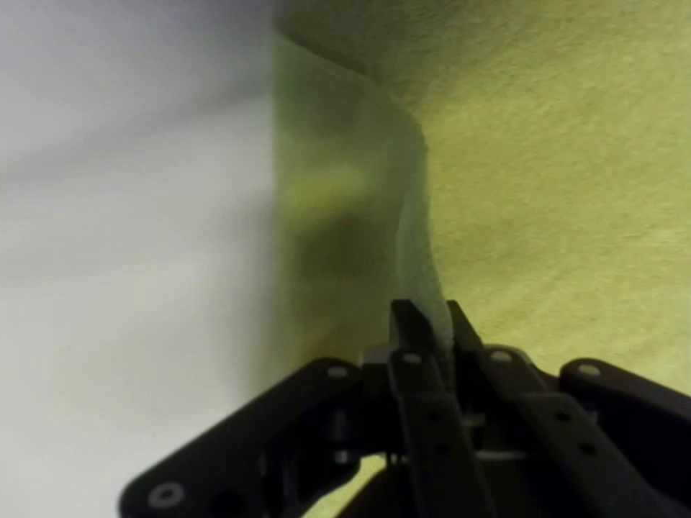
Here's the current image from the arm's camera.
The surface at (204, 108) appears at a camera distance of 0.183 m.
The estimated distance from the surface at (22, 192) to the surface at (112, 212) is 0.030 m.
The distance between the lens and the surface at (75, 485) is 0.277 m.
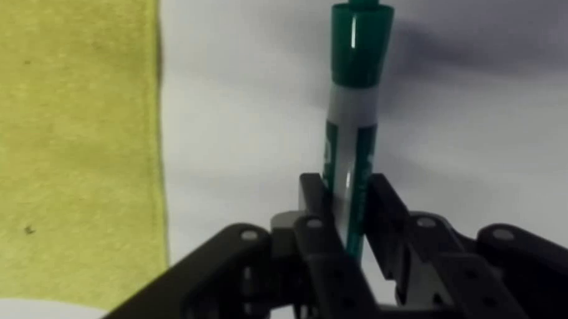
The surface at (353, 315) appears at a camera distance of 0.087 m.
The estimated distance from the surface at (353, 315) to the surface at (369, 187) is 0.078 m.
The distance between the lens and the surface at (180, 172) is 0.237 m.
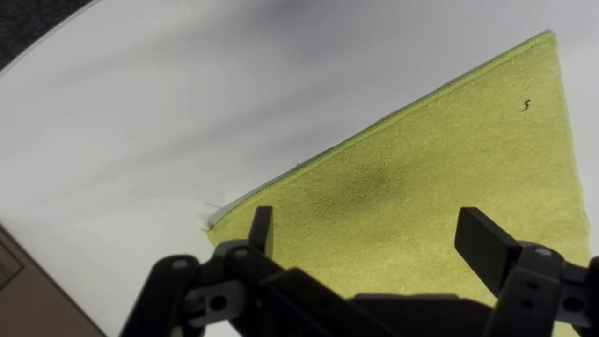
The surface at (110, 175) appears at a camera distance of 0.274 m.
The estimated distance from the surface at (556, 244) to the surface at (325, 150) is 0.258 m.
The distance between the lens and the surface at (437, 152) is 0.290 m.
